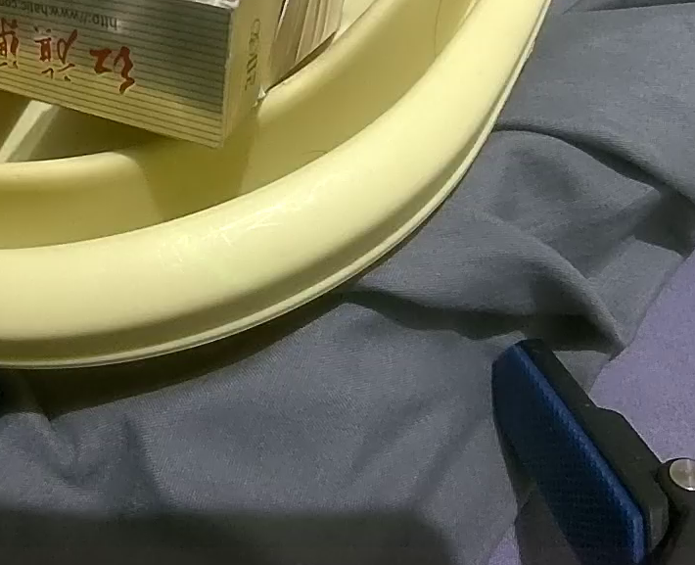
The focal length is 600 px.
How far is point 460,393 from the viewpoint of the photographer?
0.117 metres

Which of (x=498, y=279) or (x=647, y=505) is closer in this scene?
(x=647, y=505)

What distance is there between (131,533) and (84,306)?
0.042 meters

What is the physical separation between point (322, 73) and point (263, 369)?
0.174ft

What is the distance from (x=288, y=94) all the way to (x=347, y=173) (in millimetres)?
24

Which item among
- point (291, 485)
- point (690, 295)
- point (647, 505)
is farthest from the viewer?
point (690, 295)

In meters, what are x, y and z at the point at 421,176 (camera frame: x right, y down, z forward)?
(0.011, -0.015, 0.091)

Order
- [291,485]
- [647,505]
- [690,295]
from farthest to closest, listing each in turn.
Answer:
[690,295] → [291,485] → [647,505]

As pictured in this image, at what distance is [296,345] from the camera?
4.39 inches

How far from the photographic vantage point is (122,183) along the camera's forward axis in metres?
0.094

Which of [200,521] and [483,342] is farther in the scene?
[483,342]

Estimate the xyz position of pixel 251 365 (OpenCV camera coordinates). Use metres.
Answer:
(-0.017, 0.015, 0.109)

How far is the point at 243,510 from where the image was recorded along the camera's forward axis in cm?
9.5

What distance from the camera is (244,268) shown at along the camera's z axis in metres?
0.080

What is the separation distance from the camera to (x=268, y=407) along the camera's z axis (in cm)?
10.6

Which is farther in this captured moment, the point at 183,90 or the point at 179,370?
the point at 179,370

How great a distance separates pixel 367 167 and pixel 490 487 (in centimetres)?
6.4

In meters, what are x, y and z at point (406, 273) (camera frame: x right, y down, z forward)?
(0.010, -0.001, 0.109)

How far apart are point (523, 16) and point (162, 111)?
2.80 inches

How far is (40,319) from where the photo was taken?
0.069 metres

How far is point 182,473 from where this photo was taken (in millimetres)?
95

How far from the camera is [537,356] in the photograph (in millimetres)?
112

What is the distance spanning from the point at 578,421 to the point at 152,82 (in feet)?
0.279
